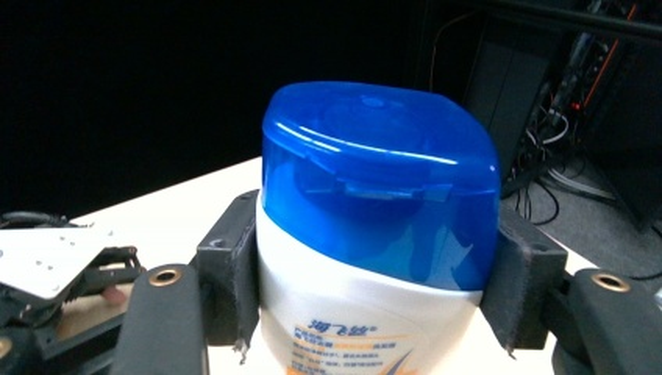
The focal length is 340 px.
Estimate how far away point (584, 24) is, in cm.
86.0
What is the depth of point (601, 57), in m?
1.365
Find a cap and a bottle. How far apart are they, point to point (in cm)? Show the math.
Cap: pixel (375, 180), depth: about 6.0 cm
Bottle: pixel (352, 328), depth: about 7.1 cm
Difference in the image plane: about 3.1 cm
Depth difference = 7.1 - 6.0 = 1.1 cm
Straight-line distance = sqrt(difference in the image plane^2 + depth difference^2) = sqrt(3.1^2 + 1.1^2) = 3.3 cm
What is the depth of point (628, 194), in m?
1.238
